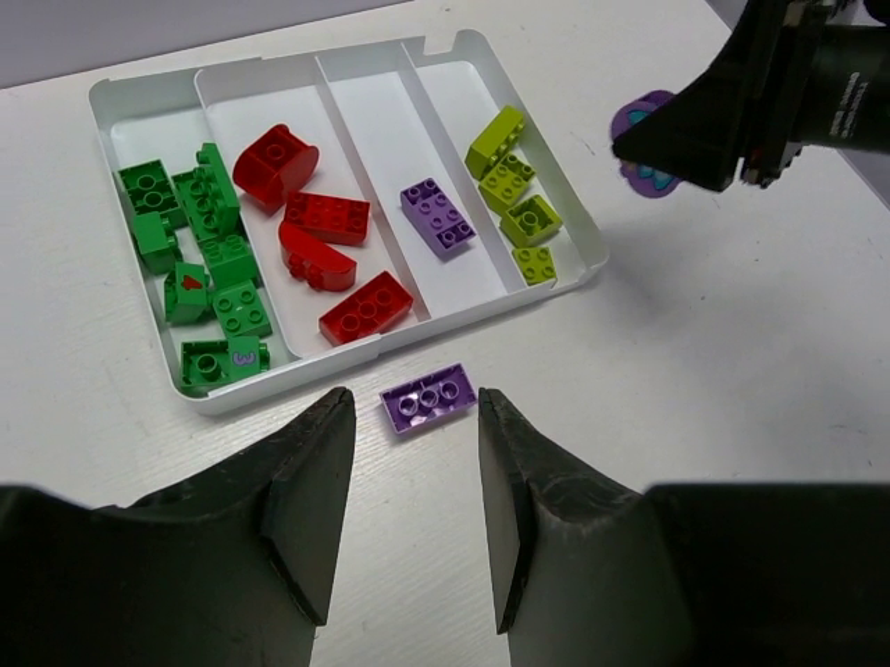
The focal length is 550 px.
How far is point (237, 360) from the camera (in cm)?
35.6
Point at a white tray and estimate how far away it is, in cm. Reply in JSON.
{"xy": [394, 114], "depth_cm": 49.3}
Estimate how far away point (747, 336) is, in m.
0.476
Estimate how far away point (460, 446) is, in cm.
39.7
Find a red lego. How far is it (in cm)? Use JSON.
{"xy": [381, 302], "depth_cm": 41.1}
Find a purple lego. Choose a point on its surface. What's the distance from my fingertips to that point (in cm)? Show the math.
Where the fingertips would meet: at (414, 400), depth ≈ 14.9 cm
Purple lego: at (427, 207), depth ≈ 44.0 cm
Forward = object depth - fingertip depth = 44.0 - 14.9 = 29.1 cm
Right of the fingertips ≈ 0.0 cm
Down from the fingertips ≈ -12.2 cm
Straight-line distance = √(forward² + right² + down²) = √(29.1² + 0.0² + (-12.2)²) = 31.6 cm
